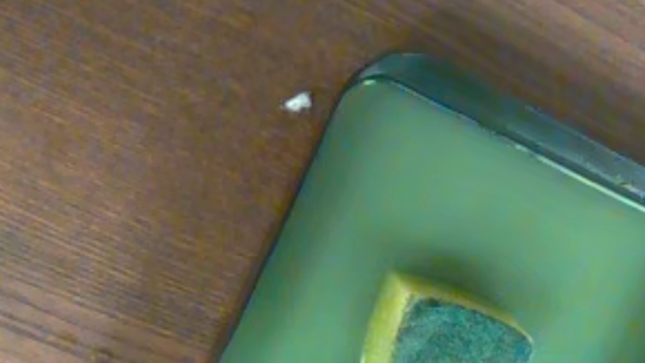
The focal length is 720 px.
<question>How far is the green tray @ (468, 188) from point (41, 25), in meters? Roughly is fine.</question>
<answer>Around 0.17 meters</answer>
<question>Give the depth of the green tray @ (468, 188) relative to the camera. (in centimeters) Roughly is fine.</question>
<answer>Around 29 centimeters</answer>
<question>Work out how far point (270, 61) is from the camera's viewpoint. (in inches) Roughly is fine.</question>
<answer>Around 11 inches</answer>
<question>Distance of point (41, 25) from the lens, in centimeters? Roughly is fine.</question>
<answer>Around 25 centimeters</answer>
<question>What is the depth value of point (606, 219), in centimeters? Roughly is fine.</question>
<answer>Around 30 centimeters</answer>
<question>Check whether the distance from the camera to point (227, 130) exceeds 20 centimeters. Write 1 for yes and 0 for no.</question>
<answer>1</answer>
